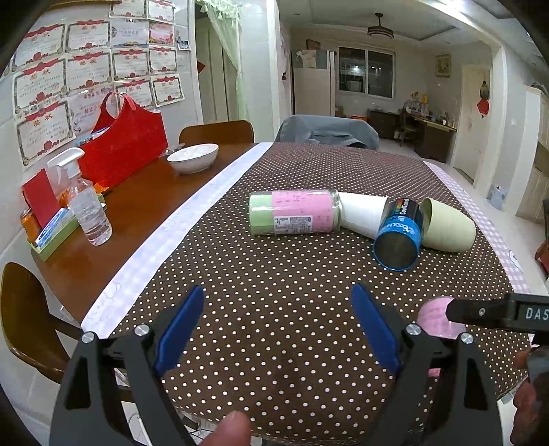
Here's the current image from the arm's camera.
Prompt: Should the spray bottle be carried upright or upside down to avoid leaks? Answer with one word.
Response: Upright

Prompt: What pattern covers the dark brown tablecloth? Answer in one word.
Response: Dots

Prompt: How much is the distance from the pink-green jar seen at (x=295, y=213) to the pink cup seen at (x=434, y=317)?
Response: about 22.1 centimetres

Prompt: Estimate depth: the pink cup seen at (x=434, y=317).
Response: about 15.0 centimetres

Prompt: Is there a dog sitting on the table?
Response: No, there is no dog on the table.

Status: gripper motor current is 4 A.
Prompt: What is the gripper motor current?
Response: The gripper motor current is 4 A.

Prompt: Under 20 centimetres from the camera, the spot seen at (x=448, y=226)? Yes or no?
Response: no

